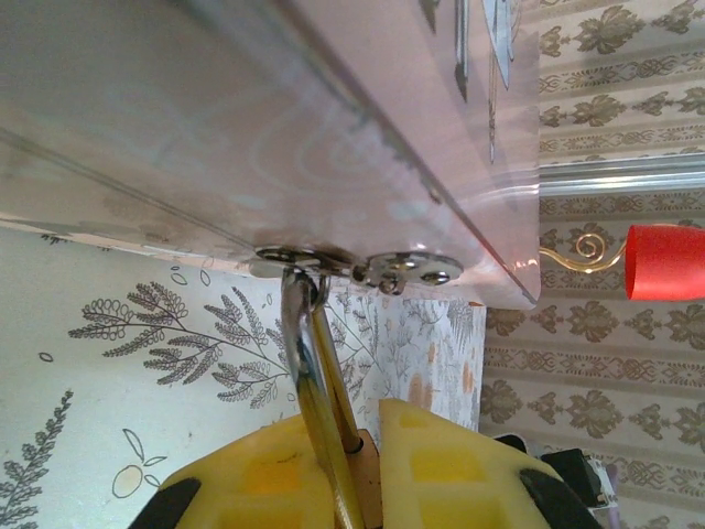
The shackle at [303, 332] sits 0.070 m from the camera.
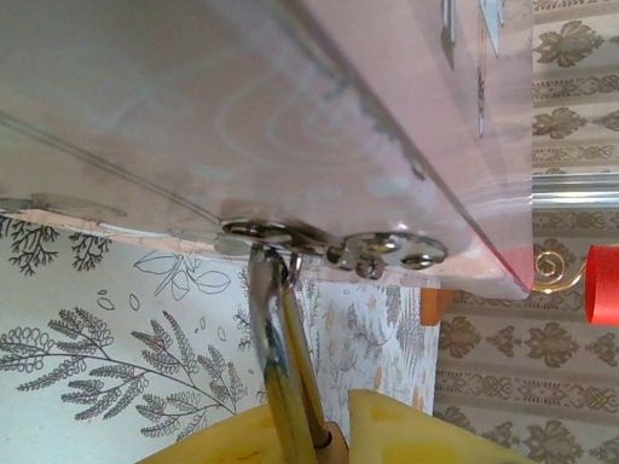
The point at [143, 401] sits 0.140 m from the camera.
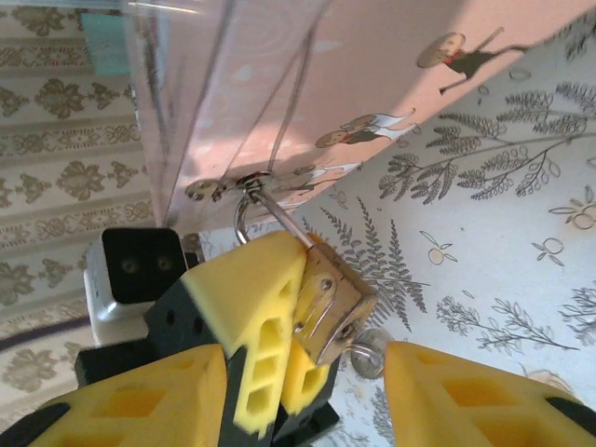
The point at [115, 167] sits 0.640 m from the camera.
